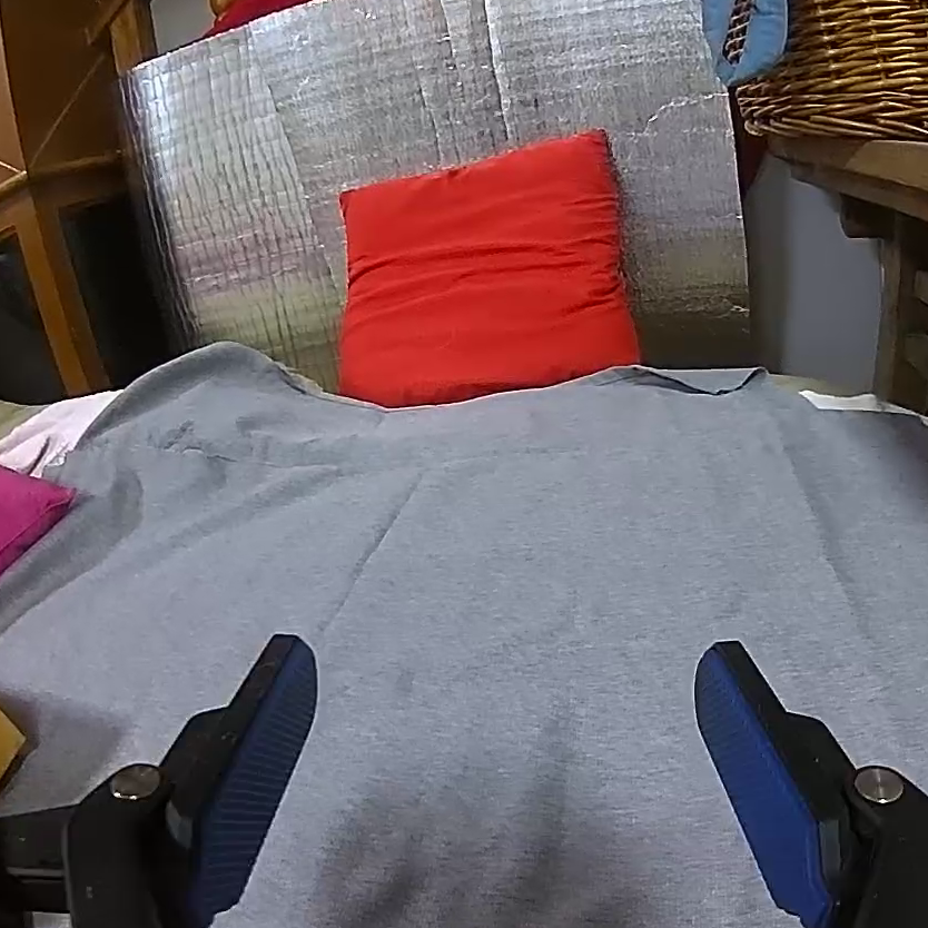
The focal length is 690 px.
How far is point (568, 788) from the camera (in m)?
0.297
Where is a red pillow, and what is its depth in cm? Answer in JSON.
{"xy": [482, 269], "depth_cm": 88.6}
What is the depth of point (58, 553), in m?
0.573
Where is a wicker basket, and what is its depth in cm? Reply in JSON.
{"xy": [912, 37], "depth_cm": 42.8}
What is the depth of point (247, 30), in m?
0.870
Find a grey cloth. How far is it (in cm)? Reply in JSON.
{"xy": [512, 550], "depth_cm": 47.9}
